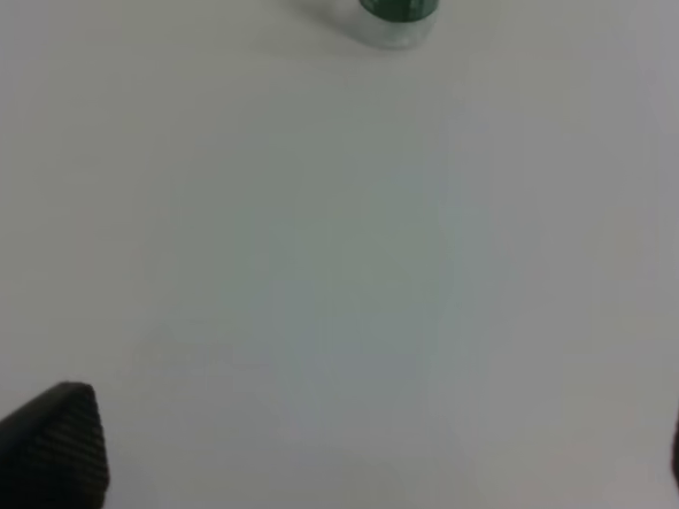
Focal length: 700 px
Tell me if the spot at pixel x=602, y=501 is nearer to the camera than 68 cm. Yes.
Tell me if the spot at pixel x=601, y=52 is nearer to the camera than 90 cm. Yes.
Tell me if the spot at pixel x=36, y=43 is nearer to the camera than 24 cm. No.
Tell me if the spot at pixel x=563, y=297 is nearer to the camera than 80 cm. Yes.
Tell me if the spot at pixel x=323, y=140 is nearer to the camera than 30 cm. No.
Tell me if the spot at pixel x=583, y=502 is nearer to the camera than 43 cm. Yes.
